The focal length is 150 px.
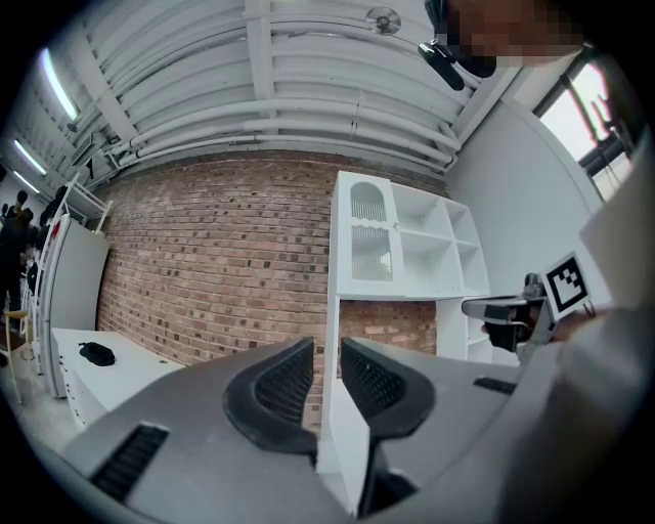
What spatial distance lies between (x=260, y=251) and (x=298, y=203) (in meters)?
0.442

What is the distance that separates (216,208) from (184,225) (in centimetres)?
29.5

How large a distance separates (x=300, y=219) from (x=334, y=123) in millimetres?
873

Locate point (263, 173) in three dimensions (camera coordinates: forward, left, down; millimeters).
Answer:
(1143, 527, -736)

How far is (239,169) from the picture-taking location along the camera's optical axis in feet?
3.738

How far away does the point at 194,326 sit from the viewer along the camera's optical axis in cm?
74.6

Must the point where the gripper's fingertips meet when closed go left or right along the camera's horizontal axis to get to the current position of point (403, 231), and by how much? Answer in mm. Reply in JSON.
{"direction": "right", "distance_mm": 383}

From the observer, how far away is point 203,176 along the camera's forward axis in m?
1.085

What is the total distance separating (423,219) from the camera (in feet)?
3.425

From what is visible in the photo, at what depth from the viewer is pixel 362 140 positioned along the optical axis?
3.951 feet

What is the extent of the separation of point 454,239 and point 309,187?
107.3cm

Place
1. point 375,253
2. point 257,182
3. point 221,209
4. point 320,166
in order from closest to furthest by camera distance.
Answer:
point 375,253
point 221,209
point 257,182
point 320,166

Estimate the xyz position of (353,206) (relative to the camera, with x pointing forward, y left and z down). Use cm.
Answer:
(71.6, -13.1, -26.5)

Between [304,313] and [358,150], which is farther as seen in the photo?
[358,150]

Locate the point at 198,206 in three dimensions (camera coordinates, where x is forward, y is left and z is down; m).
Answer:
(0.990, 1.027, -0.440)

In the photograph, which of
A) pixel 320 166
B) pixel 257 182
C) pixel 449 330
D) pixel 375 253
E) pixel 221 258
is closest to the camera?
pixel 375 253

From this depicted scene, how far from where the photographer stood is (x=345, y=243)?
651 mm

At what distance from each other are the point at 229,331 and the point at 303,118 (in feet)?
5.655

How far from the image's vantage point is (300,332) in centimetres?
82.3

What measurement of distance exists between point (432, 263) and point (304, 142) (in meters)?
1.516

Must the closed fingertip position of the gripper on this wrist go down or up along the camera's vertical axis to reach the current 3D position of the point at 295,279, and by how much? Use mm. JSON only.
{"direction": "down", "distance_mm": 60}

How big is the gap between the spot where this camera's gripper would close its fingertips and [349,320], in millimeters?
827

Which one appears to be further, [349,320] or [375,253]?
[349,320]

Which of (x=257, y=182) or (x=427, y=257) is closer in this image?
(x=427, y=257)

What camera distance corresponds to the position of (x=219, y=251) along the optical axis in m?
0.906

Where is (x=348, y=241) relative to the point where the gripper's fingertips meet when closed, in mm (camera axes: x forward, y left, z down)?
(546, -86, -140)

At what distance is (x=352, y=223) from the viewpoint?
0.685 metres
